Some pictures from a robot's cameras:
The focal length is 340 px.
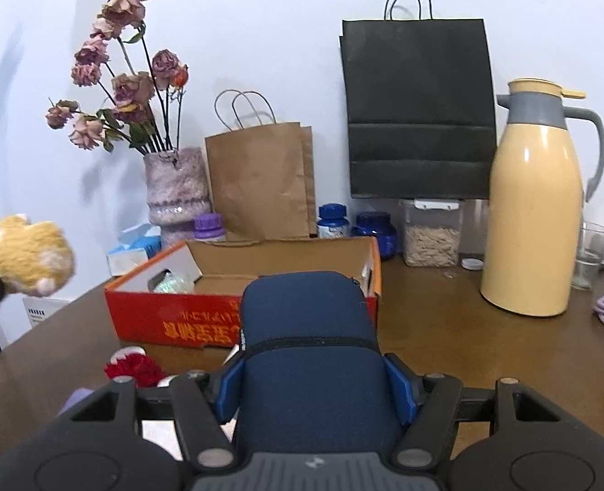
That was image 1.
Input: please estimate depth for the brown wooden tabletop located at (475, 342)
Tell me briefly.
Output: About 32.8cm.
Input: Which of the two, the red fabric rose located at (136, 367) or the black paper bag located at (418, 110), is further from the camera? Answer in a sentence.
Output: I'd go with the black paper bag.
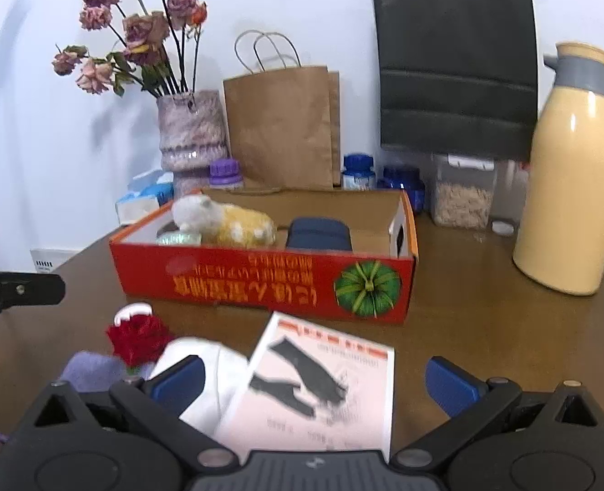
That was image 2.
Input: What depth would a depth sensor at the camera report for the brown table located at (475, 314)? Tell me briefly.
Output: About 30.1cm.
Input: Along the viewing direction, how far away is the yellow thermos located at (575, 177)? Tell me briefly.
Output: 28.0cm, roughly.
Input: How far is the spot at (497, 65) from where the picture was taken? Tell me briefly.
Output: About 39.2cm from the camera.
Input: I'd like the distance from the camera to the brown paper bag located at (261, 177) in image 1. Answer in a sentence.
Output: That's 61.2cm.
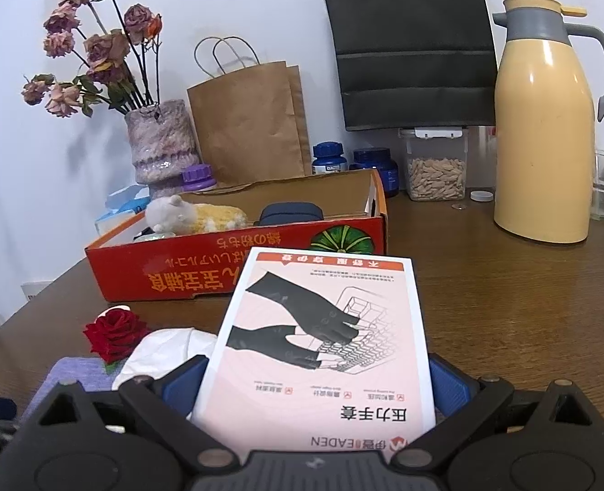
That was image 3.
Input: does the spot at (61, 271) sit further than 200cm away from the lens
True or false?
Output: false
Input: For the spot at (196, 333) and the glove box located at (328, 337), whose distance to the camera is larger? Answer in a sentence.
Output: The spot at (196, 333) is more distant.
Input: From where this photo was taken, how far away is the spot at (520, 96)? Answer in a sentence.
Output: I'd say 29.6cm.
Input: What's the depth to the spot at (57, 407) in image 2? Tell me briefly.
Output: Looks like 6.3cm.
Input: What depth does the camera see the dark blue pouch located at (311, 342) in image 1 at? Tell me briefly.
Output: About 12.4cm from the camera.
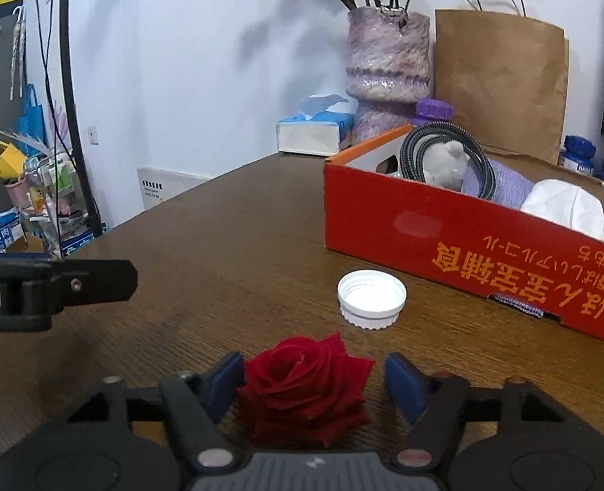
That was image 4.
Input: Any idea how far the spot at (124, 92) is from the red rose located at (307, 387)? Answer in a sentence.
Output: My estimate is 119.7cm.
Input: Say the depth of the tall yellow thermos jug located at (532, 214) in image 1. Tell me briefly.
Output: About 33.7cm.
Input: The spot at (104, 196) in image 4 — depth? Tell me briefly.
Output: Approximately 135.9cm.
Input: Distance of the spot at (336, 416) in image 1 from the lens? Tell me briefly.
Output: Roughly 9.6cm.
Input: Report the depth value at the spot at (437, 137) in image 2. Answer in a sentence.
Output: It's about 46.1cm away.
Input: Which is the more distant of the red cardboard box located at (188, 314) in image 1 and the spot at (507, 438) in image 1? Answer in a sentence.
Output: The red cardboard box located at (188, 314) in image 1 sits farther back.
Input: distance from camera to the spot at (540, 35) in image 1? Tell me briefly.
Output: 47.7cm.
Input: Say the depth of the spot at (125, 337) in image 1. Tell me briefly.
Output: Around 37.4cm.
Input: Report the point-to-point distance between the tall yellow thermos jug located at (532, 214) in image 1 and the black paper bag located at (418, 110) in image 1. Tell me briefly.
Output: Just about 25.6cm.
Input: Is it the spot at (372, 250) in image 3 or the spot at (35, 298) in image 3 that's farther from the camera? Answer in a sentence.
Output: The spot at (35, 298) in image 3 is the more distant one.
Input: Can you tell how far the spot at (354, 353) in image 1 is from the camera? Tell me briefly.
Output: Approximately 11.9cm.
